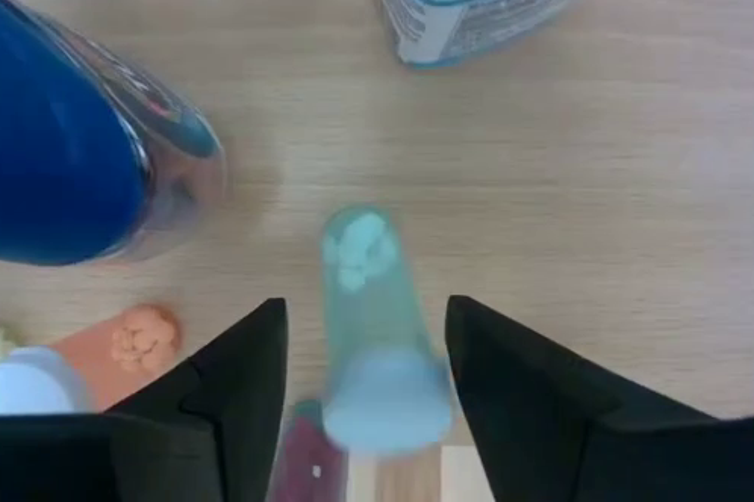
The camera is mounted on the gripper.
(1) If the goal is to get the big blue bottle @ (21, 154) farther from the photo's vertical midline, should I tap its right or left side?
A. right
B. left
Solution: A. right
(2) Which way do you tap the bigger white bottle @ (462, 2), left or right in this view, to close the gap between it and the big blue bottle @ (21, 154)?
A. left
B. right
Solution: A. left
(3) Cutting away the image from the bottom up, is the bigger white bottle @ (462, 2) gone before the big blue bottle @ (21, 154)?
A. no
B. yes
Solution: A. no
